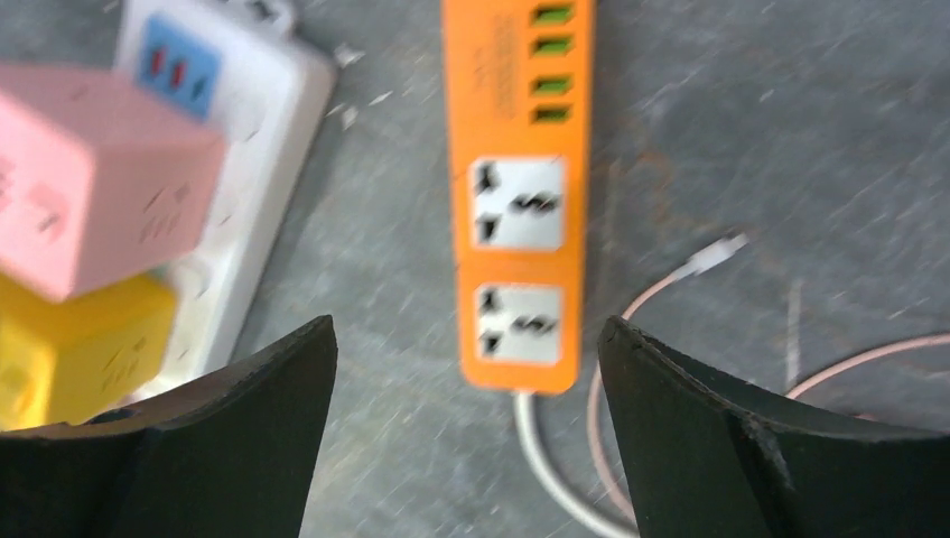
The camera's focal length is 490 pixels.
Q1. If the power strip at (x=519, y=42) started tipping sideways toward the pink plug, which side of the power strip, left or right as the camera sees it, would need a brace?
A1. Left

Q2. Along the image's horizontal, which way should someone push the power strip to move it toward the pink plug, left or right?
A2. Left

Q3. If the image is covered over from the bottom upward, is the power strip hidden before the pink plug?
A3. No

